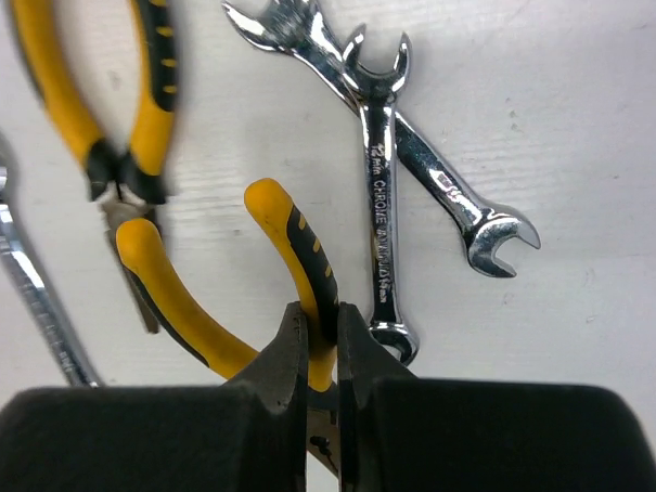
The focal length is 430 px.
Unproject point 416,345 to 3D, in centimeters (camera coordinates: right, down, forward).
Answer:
(4.2, 4.7, 20.0)

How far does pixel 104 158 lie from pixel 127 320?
0.087 meters

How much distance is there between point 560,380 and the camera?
20.6cm

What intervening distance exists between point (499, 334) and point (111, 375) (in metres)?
0.205

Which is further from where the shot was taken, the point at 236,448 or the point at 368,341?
the point at 368,341

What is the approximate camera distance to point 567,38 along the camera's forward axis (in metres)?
0.147

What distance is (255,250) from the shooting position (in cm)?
19.3

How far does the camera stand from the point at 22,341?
0.230 m

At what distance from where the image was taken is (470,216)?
0.173m

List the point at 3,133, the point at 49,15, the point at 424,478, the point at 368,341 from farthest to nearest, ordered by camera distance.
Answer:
the point at 3,133 > the point at 49,15 > the point at 368,341 > the point at 424,478

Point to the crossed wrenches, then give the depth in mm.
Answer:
(378, 193), 171 mm

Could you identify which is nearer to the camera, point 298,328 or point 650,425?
point 298,328

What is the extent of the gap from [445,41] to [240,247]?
0.385 ft

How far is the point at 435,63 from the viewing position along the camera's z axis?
154 mm

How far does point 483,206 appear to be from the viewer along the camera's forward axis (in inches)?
6.72

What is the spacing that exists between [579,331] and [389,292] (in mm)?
89

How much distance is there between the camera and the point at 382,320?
195 mm

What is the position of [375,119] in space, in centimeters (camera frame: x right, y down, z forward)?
(1.8, -4.7, 15.9)
